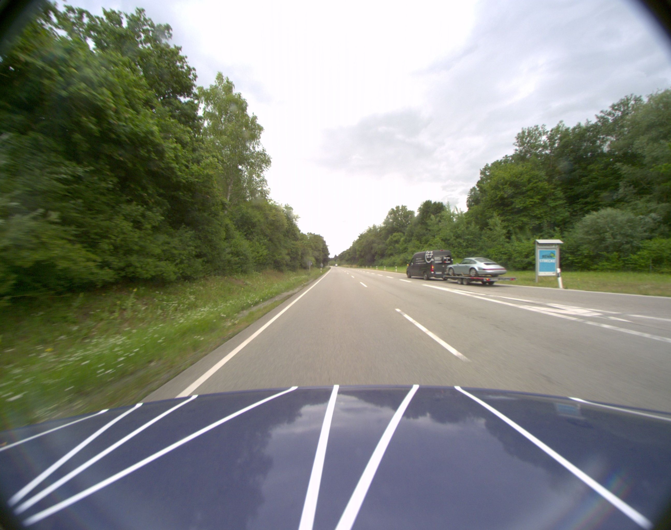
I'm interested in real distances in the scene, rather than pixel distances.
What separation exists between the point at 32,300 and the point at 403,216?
3142 inches

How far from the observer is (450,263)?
59.2ft

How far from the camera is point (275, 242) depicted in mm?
29312

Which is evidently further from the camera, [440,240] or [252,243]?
[440,240]

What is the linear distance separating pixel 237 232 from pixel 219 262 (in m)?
5.17

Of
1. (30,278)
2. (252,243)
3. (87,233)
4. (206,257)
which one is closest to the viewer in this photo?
(30,278)

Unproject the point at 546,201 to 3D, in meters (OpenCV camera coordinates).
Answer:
(30.92, -9.66, 34.73)

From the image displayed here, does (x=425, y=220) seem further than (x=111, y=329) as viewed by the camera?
Yes

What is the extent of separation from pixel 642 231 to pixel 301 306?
3818 cm

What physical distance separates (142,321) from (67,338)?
5.48 feet

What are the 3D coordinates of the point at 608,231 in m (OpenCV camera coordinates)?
(26.71, -3.52, 23.16)

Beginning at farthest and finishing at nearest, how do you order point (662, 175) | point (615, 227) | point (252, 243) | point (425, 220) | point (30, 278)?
point (425, 220)
point (662, 175)
point (615, 227)
point (252, 243)
point (30, 278)

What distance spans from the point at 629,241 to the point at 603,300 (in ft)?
73.6

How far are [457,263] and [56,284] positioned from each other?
20.3m

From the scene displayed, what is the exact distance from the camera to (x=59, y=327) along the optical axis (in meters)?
5.51

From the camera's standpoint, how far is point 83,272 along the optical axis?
539cm

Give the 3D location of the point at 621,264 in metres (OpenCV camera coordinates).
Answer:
(27.68, -0.27, 22.87)

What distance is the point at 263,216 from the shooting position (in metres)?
24.3

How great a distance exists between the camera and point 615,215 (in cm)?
2314

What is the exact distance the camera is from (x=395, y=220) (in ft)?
255

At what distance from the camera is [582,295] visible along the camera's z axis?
406 inches

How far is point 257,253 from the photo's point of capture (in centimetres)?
2125

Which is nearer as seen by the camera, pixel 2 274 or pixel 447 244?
pixel 2 274
